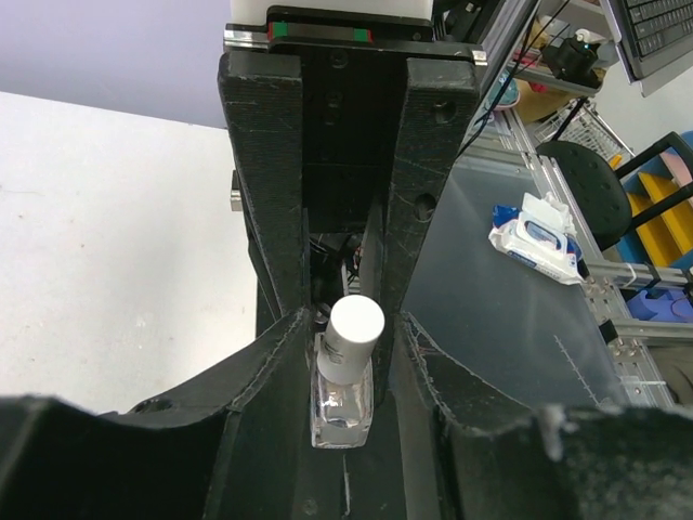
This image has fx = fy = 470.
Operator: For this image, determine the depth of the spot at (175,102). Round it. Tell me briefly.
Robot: Depth: 77cm.
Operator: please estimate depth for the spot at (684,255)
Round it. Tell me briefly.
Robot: 185cm.
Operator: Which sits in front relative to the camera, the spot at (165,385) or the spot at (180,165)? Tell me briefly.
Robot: The closer one is the spot at (165,385).
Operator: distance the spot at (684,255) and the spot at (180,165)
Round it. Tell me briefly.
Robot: 201cm
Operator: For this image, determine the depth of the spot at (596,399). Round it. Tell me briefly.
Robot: 65cm, roughly.
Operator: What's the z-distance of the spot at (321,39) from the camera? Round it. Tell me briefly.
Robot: Close to 13cm.
